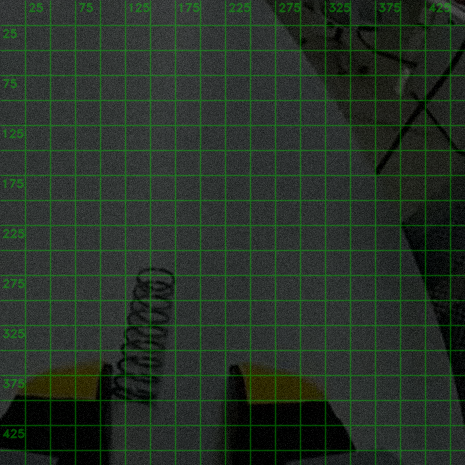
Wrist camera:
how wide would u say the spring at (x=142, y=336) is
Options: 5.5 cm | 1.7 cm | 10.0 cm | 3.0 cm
1.7 cm
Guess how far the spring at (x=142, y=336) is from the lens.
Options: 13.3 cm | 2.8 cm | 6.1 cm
13.3 cm
